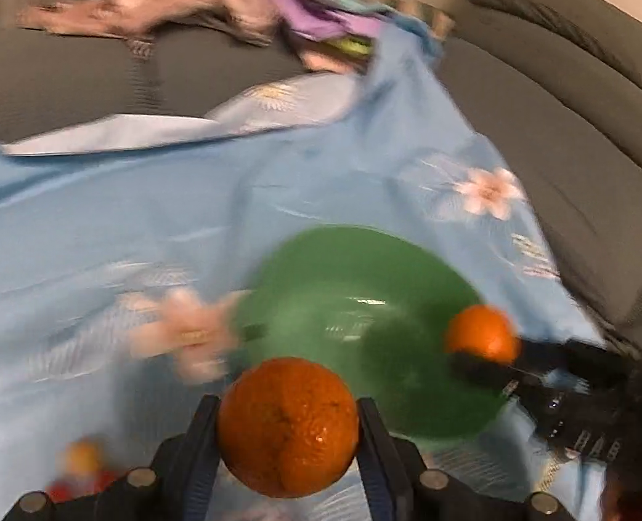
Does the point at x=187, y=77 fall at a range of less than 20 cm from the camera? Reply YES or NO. NO.
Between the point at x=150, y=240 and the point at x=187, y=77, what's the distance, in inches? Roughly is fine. 11 in.
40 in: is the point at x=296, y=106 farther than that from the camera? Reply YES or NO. NO.
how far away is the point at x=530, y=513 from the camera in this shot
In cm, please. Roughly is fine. 6 cm.
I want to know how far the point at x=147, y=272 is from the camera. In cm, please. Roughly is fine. 31 cm.
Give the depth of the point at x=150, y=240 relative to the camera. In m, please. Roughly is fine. 0.35 m.
